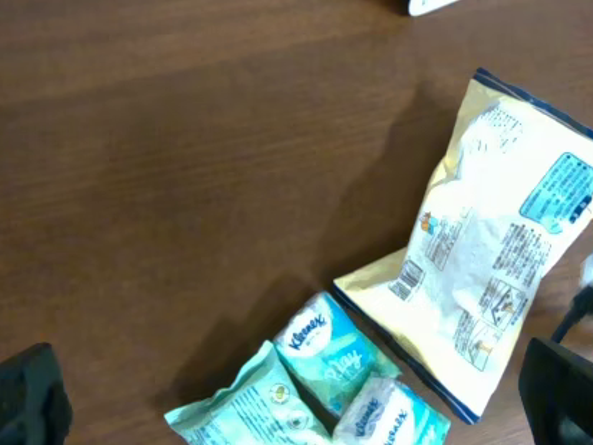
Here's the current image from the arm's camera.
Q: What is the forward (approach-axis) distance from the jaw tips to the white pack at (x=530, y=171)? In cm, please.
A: 24.1
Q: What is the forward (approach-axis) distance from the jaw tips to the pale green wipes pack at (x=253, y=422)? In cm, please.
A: 12.8
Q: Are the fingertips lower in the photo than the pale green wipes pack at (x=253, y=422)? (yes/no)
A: No
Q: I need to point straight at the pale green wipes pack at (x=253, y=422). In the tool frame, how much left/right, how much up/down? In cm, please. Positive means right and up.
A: (-2.5, -17.7)
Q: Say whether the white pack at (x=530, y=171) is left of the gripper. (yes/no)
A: No
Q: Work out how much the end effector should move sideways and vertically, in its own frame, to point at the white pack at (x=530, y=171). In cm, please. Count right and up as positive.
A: (17.0, -5.6)
